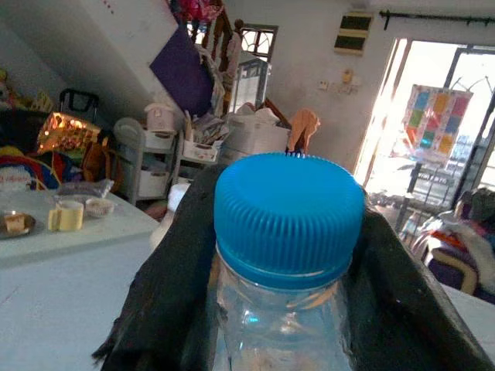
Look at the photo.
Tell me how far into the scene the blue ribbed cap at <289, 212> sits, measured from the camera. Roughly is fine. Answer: about 6 centimetres
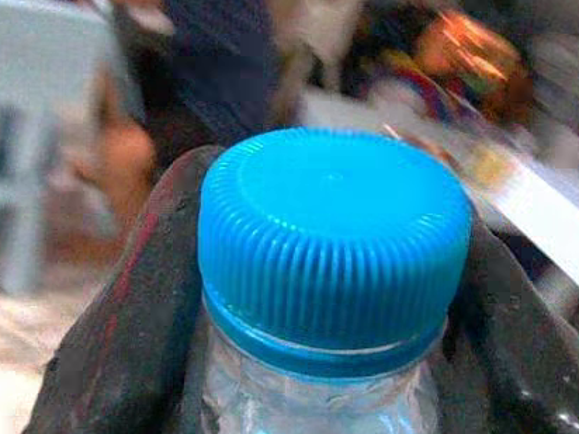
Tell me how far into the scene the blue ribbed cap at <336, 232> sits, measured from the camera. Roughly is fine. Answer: about 6 centimetres
